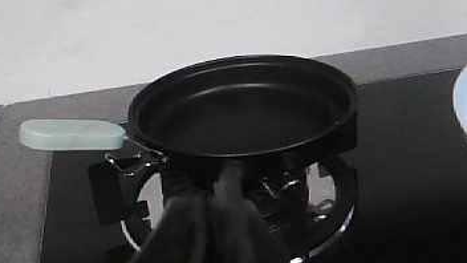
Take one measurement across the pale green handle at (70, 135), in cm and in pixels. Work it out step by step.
Physical span ≈ 6.5 cm
Edges: (19, 135), (125, 135)
Span in the image = 125 - 19 = 106 px
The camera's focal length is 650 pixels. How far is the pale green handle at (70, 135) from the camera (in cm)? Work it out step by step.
Distance from the camera = focal length * physical span / span in the image = 650 * 6.5 / 106 = 39.9 cm
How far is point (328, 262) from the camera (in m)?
0.43
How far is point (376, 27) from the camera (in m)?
0.76
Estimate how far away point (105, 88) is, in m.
0.74
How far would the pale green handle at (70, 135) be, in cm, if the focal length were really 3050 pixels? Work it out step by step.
Distance from the camera = focal length * physical span / span in the image = 3050 * 6.5 / 106 = 187.0 cm
